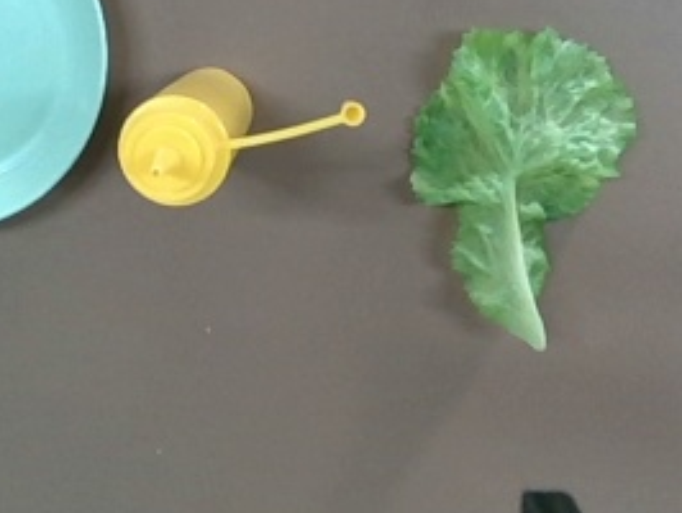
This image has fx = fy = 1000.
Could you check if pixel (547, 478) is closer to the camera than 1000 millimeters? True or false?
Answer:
True
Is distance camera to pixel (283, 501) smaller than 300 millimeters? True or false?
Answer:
False
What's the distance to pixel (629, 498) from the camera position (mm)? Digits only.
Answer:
619
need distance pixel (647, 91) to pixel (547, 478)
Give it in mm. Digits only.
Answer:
237
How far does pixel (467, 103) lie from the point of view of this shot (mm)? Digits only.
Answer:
538
